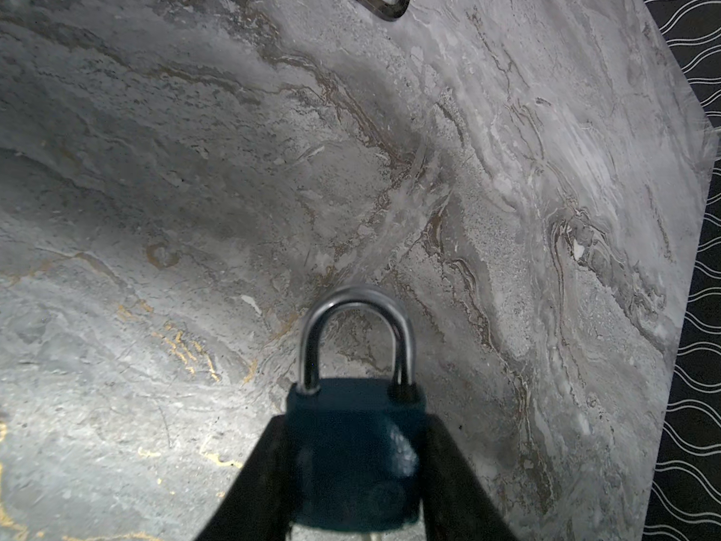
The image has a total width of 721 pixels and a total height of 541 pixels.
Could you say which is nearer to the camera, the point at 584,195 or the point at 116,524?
the point at 116,524

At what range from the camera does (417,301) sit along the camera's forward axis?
0.796ft

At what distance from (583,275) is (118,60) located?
0.42 m

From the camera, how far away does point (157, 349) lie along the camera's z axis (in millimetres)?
166

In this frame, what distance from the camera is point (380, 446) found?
0.275 ft

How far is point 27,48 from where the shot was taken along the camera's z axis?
0.13m

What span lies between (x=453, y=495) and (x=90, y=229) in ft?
0.58

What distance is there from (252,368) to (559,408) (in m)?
0.32

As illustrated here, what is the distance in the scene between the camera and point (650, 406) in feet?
1.44

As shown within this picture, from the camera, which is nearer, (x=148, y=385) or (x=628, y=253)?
(x=148, y=385)

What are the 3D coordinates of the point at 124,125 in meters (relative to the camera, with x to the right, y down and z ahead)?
(-0.113, -0.065, 0.150)

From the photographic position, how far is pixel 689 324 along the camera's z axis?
514 mm

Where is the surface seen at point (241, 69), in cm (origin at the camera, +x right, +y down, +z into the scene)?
(-6.6, -10.4, 17.1)

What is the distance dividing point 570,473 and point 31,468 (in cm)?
43.9

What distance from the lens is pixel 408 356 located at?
90 millimetres

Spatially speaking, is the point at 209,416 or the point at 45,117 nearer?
the point at 45,117

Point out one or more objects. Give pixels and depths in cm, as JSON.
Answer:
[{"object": "blue padlock", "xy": [353, 459], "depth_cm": 8.4}]

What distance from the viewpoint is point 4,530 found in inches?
5.71
